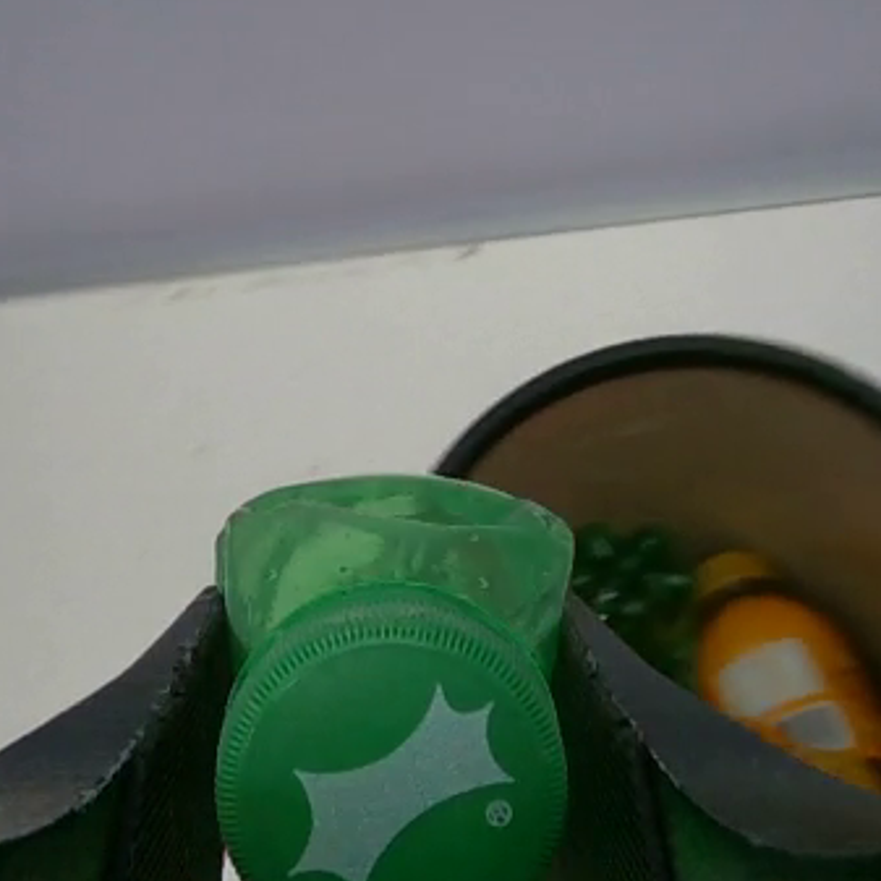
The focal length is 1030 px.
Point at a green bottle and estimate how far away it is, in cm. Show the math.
Location: (393, 751)
Endpoints: (226, 718), (555, 718)
Span in pixels = 555 - 226 = 329 px
True span ≈ 3.0 cm
Depth = focal length · true span / span in pixels = 1030 · 3.0 / 329 = 9.4 cm
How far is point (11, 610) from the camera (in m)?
0.697
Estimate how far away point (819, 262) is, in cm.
65.7
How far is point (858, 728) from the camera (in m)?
0.374
